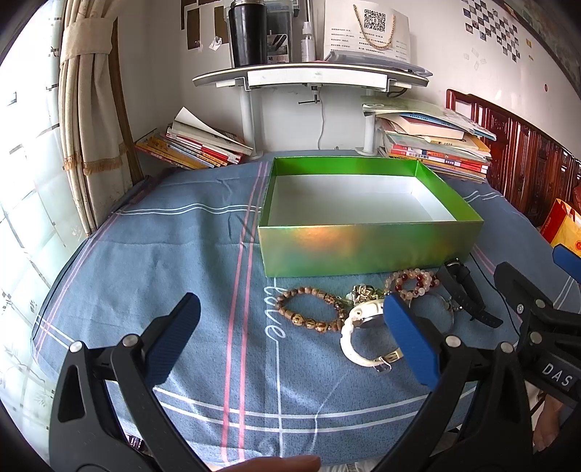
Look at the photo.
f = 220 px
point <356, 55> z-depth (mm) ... 324
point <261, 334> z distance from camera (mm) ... 197
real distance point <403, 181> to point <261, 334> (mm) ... 363
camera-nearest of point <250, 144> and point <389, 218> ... point <389, 218>
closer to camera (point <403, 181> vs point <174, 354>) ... point <174, 354>
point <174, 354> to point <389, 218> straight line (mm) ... 341
